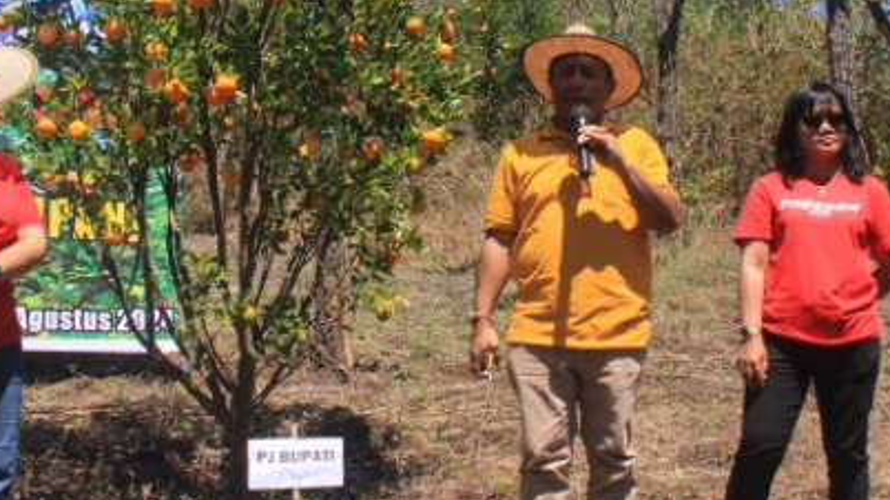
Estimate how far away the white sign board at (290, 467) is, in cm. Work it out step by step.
Edge pixels: (247, 465), (344, 462)
Real span ~ 29.4 cm
Span in the image = sqrt((344 - 247)**2 + (465 - 462)**2) = 97 px
Focal length ~ 1010 px
Distance = focal length * real span / span in the image = 1010 * 29.4 / 97 = 306.1 cm
